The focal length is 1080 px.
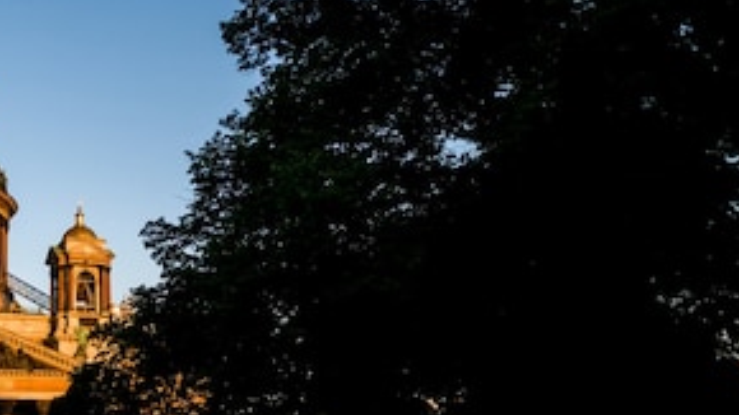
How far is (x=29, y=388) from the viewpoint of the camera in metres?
76.6

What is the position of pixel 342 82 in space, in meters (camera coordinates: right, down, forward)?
(-0.63, -2.89, 25.14)

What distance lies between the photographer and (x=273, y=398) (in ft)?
103

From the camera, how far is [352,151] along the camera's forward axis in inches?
928

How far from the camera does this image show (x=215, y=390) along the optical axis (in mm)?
27846

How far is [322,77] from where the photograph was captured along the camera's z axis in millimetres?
25924

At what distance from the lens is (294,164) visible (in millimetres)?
21704

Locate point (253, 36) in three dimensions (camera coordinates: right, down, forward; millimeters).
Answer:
(-3033, -4491, 28227)

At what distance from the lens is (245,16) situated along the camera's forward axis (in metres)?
28.0

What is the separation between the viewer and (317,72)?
26211mm

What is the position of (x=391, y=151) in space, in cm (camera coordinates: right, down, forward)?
(45, -126, 2455)

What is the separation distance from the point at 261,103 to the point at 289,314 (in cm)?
580

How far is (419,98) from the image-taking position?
24677 mm
